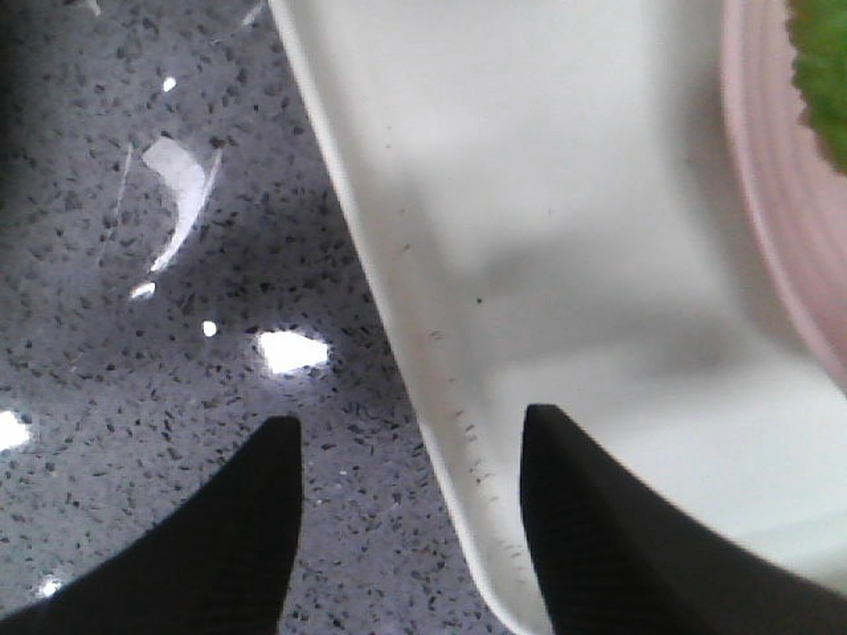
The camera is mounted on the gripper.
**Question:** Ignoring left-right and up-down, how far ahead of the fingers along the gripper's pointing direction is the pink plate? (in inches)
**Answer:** 1.1 inches

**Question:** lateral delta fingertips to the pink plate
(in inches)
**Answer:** Right 3.1 inches

